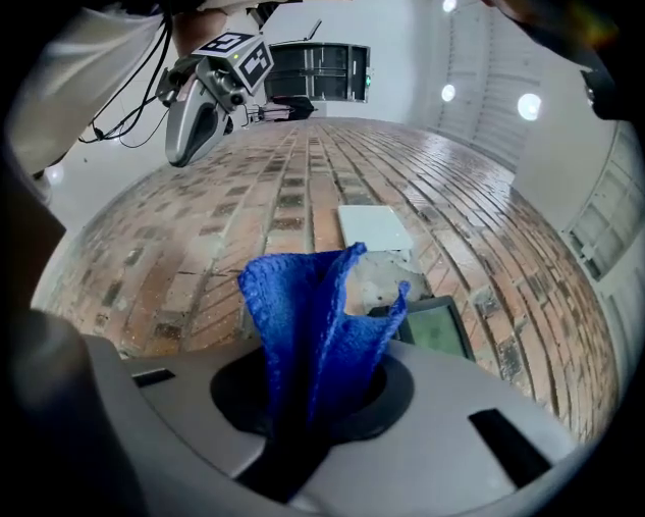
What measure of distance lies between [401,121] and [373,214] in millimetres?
3940

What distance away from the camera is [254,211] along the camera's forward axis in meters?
0.24

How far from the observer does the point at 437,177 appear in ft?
1.17

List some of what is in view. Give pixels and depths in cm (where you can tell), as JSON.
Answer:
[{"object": "panel", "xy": [433, 328], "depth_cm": 10.6}, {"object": "cloth", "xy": [312, 324]}]

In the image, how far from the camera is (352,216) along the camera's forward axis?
0.681 feet

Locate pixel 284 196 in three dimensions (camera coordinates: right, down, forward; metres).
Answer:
(-0.069, -0.114, 0.266)

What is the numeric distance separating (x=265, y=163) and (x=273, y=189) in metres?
0.20

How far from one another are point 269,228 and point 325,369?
7.41 inches

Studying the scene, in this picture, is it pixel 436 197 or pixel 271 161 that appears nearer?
pixel 436 197

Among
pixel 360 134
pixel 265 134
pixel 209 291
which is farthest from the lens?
pixel 265 134

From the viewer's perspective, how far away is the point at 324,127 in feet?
3.27

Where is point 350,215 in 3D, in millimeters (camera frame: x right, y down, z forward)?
(39, -60, 210)

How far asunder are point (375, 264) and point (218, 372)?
162mm

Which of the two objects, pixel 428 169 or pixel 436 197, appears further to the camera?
pixel 428 169

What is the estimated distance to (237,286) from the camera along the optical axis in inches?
5.85

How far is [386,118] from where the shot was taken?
2404mm

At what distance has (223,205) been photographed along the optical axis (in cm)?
25.5

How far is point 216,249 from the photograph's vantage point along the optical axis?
0.18m
